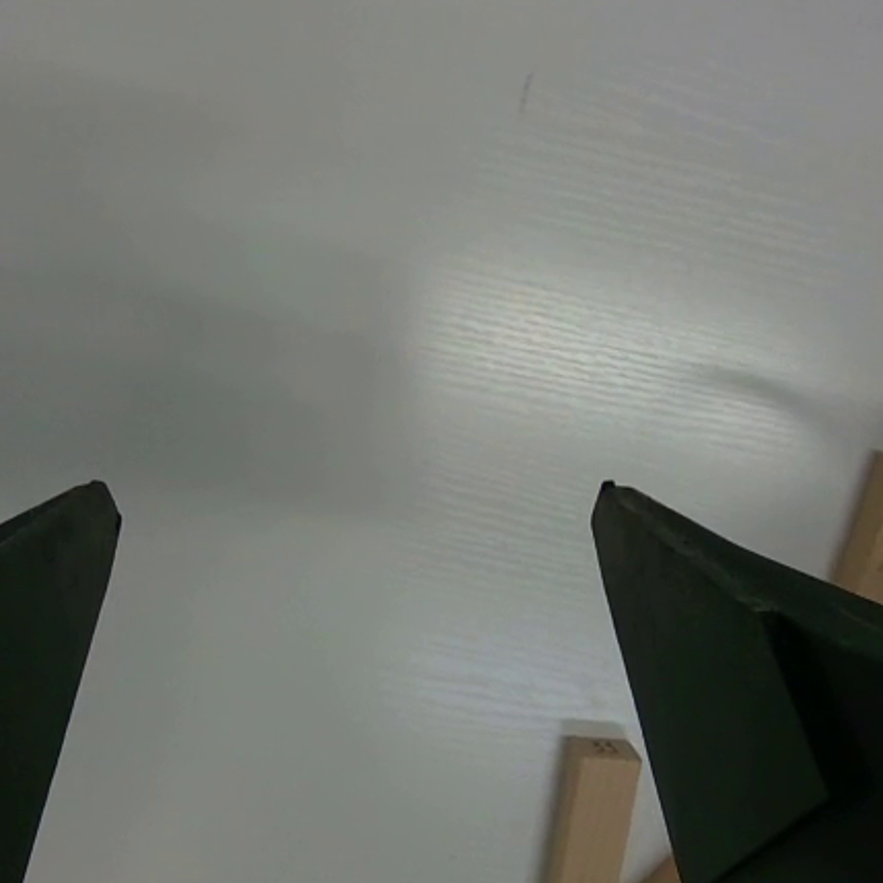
How far are you from the wood block at column 599, row 770? Measure from the fingertips. Answer in meters. Format: JSON -> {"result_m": 0.219}
